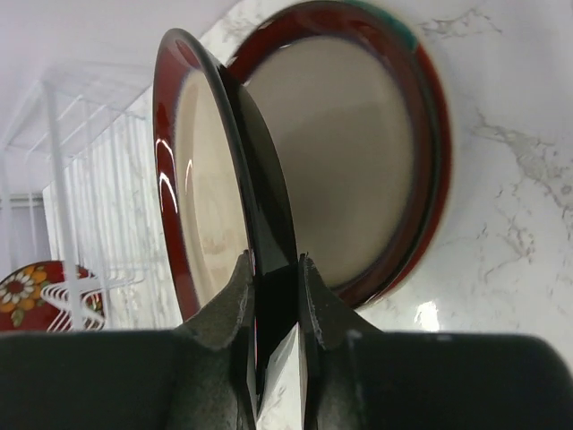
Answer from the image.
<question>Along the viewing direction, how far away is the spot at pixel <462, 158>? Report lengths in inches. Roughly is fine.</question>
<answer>8 in</answer>
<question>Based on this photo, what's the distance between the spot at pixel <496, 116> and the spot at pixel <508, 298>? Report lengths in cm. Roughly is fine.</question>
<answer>10 cm</answer>
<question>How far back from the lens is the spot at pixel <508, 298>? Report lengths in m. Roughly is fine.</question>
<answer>0.19 m</answer>
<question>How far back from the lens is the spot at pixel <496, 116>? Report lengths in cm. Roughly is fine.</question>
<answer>18 cm</answer>
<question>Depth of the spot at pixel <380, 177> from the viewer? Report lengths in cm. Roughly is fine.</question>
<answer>18 cm</answer>
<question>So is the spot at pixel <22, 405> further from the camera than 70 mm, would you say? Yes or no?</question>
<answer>No</answer>
